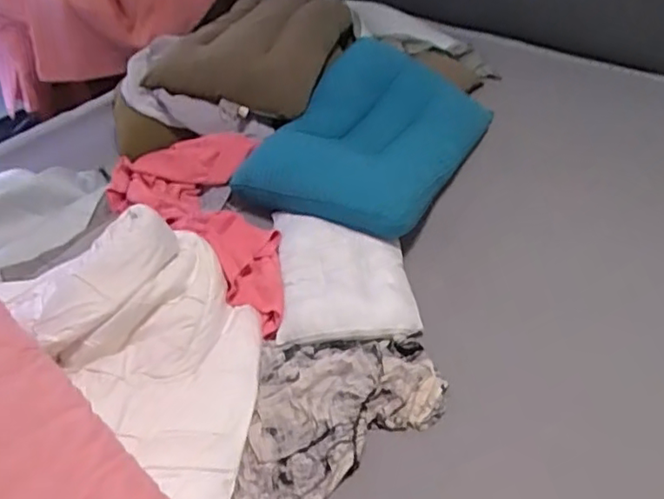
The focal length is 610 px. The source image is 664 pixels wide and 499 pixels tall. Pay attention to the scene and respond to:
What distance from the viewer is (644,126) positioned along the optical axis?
156.3cm

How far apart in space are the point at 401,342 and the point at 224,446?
34.6 centimetres

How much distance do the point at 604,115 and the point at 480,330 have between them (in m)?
0.87

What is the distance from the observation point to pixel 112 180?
1.38 m

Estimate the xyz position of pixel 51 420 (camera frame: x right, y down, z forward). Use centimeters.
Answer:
(-36.5, 22.3, 82.6)

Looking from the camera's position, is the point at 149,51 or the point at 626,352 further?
the point at 149,51

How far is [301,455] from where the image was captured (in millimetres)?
941

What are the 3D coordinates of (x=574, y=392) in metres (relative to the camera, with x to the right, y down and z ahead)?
(0.412, 0.242, 1.023)

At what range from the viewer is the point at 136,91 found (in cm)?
147.1

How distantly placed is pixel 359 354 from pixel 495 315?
0.27 m

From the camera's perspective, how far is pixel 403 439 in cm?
97.4

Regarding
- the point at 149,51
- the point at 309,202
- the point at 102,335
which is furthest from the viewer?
the point at 149,51

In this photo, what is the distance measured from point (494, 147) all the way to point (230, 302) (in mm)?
850

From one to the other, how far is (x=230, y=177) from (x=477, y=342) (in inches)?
25.79

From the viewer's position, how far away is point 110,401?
0.98 m

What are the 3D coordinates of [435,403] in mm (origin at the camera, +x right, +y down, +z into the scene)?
(171, 253, 1004)

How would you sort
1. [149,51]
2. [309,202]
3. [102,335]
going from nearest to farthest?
[102,335] → [309,202] → [149,51]

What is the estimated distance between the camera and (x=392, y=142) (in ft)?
4.59

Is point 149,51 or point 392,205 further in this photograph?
point 149,51

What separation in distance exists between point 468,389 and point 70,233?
0.89 metres

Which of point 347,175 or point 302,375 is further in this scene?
point 347,175

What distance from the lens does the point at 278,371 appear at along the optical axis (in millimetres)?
1054

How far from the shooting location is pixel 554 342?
109.3 centimetres
